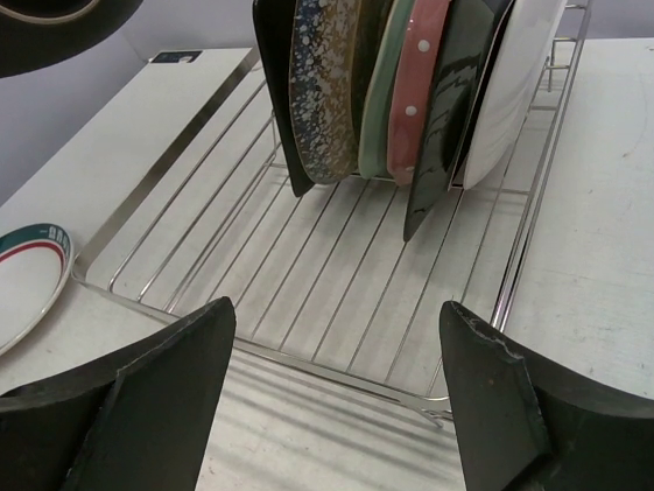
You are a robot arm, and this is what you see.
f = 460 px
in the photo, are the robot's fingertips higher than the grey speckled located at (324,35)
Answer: No.
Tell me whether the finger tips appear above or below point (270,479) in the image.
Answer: The finger tips appear above point (270,479) in the image.
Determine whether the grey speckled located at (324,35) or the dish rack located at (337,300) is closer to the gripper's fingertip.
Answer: Among the grey speckled located at (324,35) and the dish rack, the end effector's fingertips are closer to the grey speckled.
